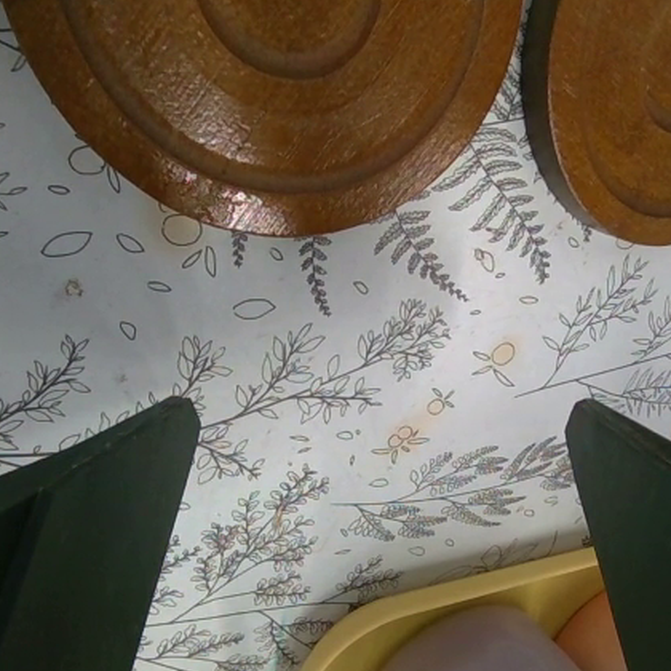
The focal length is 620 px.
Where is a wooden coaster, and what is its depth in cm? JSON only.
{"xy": [283, 88], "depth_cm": 13.3}
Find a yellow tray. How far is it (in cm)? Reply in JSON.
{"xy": [400, 619], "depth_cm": 21.8}
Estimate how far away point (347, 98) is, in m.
0.140
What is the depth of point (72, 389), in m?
0.147
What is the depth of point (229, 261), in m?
0.152
